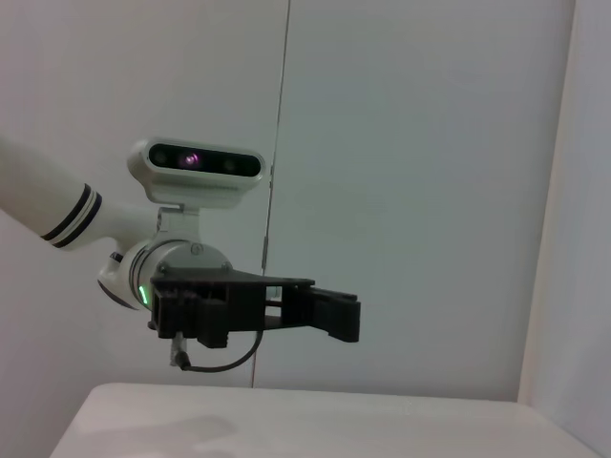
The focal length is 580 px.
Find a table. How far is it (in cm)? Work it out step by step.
Position in the image: (315, 420)
Endpoints: (73, 420), (547, 420)
Span in pixels = 547 - 73 = 474 px
Real span ≈ 56.4 cm
Distance = focal length × real span / span in pixels = 580 × 56.4 / 474 = 69.0 cm
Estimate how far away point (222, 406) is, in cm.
66.4
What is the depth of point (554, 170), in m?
0.749
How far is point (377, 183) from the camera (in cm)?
72.6
